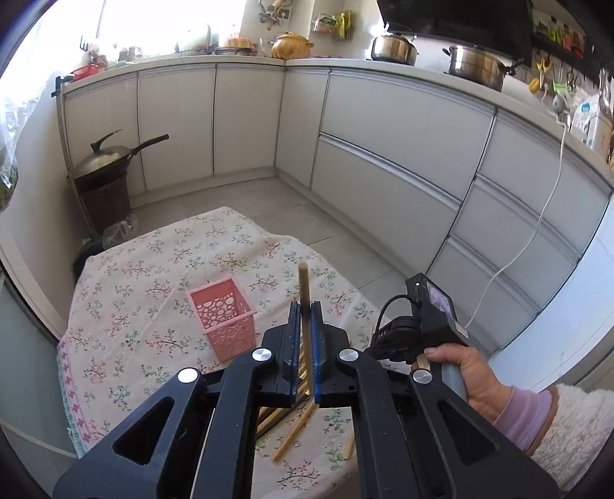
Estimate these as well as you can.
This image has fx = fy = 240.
Which one is closer to the lens, the point at column 233, row 247 or the point at column 317, row 199, in this image?
Answer: The point at column 233, row 247
I'd like to know the distance between the point at column 233, row 247 and the point at column 317, row 199.
Answer: 78.7 cm
Guess how far the point at column 166, row 98 is from the lens.
Answer: 79.8 cm
How far from the point at column 242, row 266 is the point at column 166, row 98?
Answer: 97.3 cm
With the point at column 242, row 266 as zero, what's the depth of the point at column 209, row 167?
Answer: 70.9 cm
distance camera the point at column 215, row 135
Answer: 109.1 cm
Estimate depth: the point at column 183, row 157.
Answer: 105.6 cm
